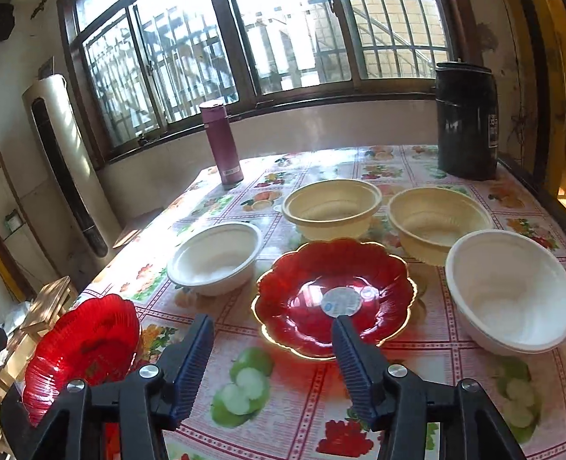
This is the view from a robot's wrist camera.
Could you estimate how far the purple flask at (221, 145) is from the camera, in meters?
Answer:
0.630
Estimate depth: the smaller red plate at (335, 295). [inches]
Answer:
10.8
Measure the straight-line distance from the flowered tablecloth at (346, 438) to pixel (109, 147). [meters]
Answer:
2.356
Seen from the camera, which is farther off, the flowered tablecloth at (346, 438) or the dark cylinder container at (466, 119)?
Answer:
dark cylinder container
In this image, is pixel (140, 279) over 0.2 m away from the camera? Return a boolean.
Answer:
True
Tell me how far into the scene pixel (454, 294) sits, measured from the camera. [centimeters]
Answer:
17.2
